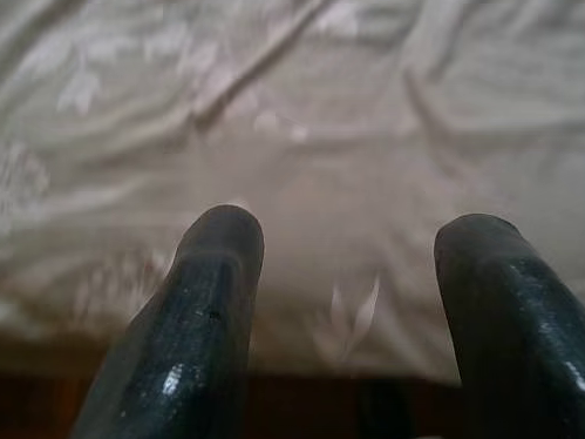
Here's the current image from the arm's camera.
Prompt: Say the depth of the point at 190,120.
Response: Around 0.303 m

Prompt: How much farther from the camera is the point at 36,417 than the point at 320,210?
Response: Around 0.569 m

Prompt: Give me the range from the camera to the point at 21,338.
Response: Around 0.313 m

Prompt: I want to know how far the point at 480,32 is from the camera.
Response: Around 0.300 m

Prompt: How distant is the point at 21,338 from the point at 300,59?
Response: Around 0.255 m

